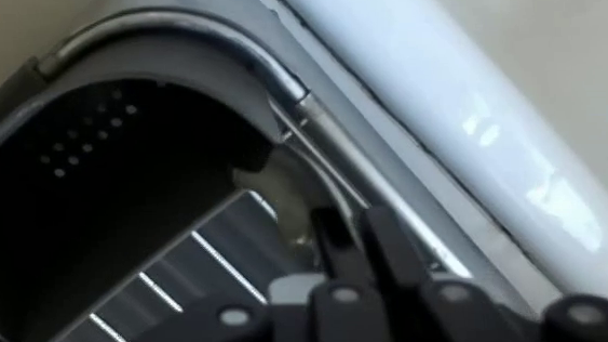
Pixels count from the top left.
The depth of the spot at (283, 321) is 12.9 cm.
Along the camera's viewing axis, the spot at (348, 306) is 12.6 cm out.
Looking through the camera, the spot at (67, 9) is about 33.4 cm away.
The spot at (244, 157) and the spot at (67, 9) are 16.8 cm apart.
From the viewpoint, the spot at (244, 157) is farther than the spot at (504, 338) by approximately 8.9 cm.
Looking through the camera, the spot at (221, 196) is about 20.4 cm away.
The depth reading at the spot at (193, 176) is 22.2 cm.
